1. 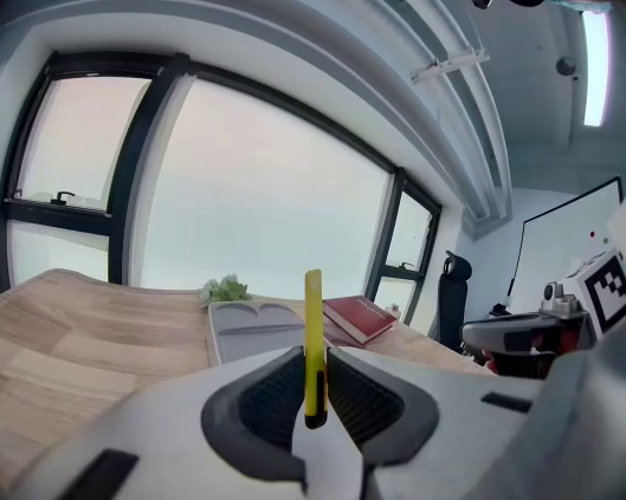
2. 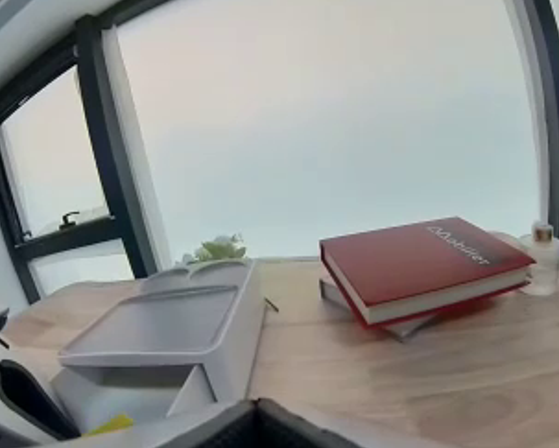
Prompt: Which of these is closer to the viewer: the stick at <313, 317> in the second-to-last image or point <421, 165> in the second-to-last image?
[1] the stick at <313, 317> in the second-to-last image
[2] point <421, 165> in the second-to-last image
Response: [1] the stick at <313, 317> in the second-to-last image

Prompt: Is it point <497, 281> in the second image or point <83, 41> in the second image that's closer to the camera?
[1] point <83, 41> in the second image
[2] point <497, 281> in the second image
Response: [2] point <497, 281> in the second image

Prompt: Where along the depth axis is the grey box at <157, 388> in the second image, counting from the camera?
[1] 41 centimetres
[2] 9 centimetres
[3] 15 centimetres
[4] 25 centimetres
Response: [4] 25 centimetres

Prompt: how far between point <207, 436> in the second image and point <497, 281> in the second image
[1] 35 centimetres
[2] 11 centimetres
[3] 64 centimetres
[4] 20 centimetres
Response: [1] 35 centimetres

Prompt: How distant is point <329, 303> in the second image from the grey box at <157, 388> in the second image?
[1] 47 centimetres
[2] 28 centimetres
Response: [2] 28 centimetres

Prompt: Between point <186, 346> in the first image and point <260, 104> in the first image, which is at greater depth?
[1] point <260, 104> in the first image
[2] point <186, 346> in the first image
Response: [1] point <260, 104> in the first image

